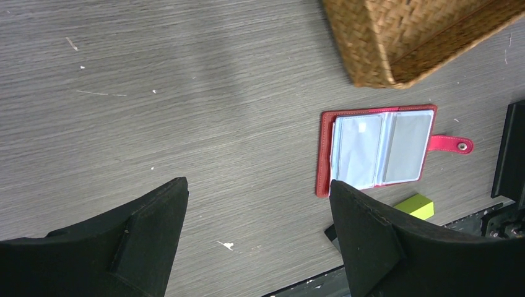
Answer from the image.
Drag the green block @ <418, 205> horizontally toward the nearest side edge of the frame. Which of its sides is at the front, right or left?
Answer:
right
If you stood behind the camera looking the way it points, which hand would be on the side of the green block @ <418, 205>: left or right?
Answer:
right
